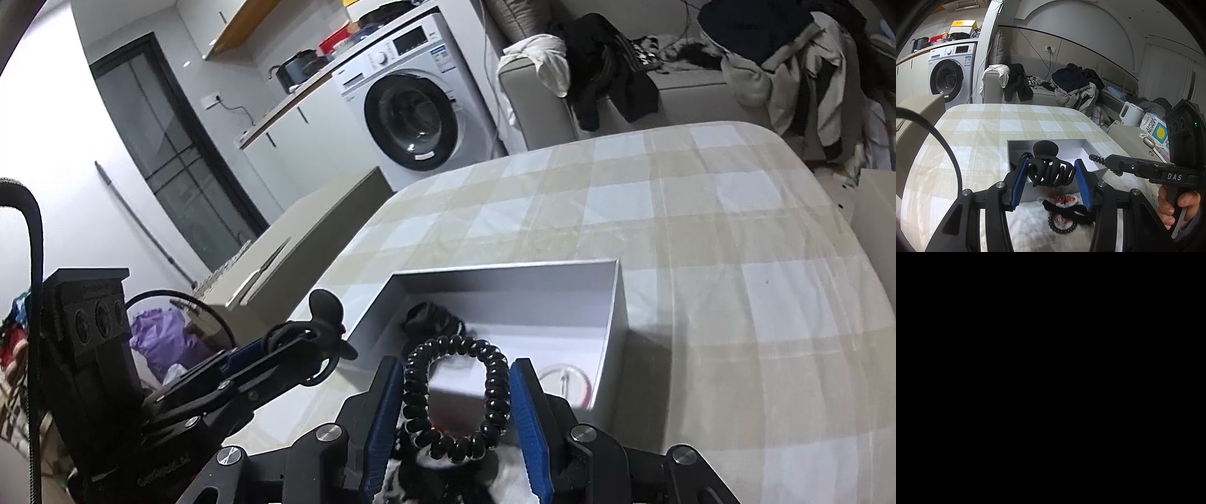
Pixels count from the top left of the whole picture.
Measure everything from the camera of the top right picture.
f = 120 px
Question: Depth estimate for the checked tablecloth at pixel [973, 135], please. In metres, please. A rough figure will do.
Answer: about 0.28 m

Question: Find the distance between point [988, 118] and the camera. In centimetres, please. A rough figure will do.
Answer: about 37 cm

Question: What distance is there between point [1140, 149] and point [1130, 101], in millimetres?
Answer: about 1908 mm

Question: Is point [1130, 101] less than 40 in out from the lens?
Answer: no

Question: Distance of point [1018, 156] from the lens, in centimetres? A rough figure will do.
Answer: about 23 cm

